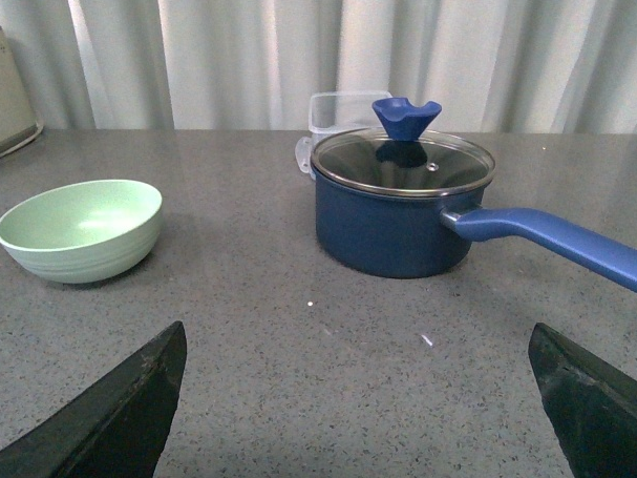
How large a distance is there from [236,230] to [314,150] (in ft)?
0.416

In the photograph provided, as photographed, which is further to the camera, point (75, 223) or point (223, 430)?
point (75, 223)

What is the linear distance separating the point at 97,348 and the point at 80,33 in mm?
618

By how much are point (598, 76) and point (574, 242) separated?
68.8cm

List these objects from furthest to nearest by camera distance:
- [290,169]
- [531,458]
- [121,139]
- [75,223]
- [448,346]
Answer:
[121,139], [290,169], [75,223], [448,346], [531,458]

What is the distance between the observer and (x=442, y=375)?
28.8 centimetres

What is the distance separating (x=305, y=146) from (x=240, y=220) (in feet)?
0.737

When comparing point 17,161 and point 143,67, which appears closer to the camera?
point 17,161

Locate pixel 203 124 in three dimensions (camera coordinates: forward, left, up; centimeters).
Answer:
(78.6, 21.8, 21.6)

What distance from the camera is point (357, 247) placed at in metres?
0.375

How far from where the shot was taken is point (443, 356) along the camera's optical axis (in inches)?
11.88

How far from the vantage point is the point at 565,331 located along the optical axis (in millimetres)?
326

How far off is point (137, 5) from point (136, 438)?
2.663 ft

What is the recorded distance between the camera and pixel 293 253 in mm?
419

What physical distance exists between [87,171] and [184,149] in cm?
15.1

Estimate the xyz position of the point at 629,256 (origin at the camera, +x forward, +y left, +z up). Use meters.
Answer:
(0.237, -0.177, -0.010)

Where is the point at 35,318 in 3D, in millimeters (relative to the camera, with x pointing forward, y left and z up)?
(332, 229, -64)

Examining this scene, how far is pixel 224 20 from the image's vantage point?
0.706 m

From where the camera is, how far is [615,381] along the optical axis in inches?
3.06

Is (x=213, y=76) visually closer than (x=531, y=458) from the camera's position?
No

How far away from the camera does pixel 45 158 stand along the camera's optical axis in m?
0.652

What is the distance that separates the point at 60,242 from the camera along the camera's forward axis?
40.4 cm

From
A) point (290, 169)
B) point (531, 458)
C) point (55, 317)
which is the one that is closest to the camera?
point (531, 458)
